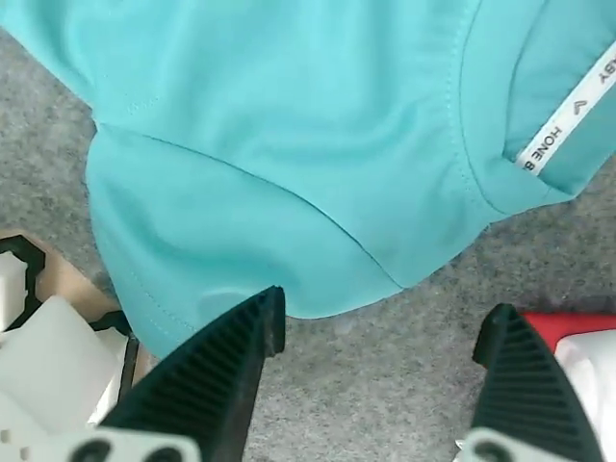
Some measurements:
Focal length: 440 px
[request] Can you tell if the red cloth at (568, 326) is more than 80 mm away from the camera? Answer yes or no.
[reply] yes
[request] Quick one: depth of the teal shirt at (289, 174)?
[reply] ~174 mm
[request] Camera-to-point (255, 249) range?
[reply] ~187 mm
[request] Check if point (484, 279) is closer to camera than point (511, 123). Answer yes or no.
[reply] no
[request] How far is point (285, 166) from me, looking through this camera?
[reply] ~172 mm
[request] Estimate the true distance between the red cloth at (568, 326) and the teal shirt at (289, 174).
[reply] ~136 mm
